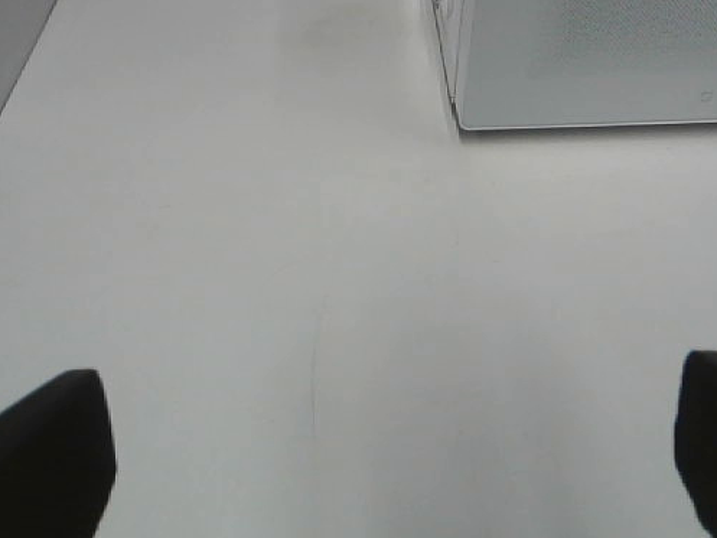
distance the spot at (505, 234) and the spot at (331, 472)
Give it in cm. Round it. Tell me briefly.
Roughly 20 cm in a straight line.
Camera-to-spot at (641, 61) range? Give it in cm. Round it. Tell me briefly.
Close to 48 cm.
How far off is the spot at (331, 472) from whoever took this picture? Give it in cm. Round it. Tell me briefly.
The depth is 38 cm.
How far does the spot at (322, 49) lie from the point of view of this shot? Give it in cm. Round it. Tell me briefly.
Depth: 61 cm.
Find the distance between the spot at (505, 234) and the camera. Give it in cm. Round it. Tell me briefly.
Looks like 47 cm.
